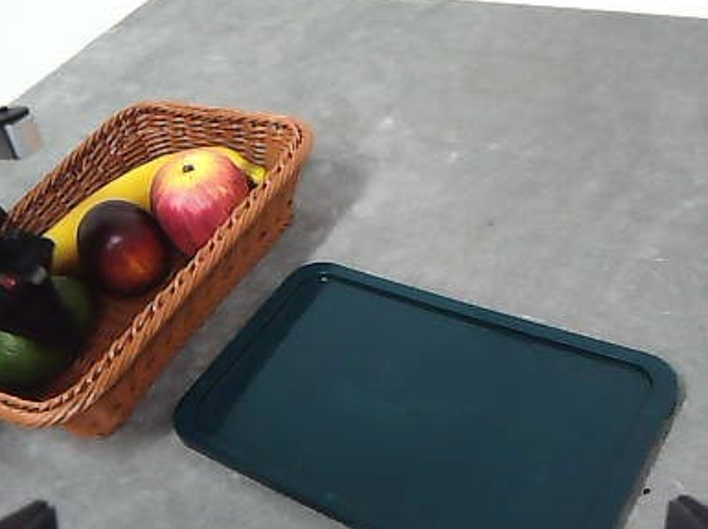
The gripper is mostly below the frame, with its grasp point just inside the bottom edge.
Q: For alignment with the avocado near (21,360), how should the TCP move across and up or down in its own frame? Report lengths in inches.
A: left 8.3, down 5.3
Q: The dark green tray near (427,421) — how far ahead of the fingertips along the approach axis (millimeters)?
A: 316
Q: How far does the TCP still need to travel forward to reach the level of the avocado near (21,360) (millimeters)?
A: 371
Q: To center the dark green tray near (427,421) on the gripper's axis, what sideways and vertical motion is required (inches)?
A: right 1.5, down 5.9
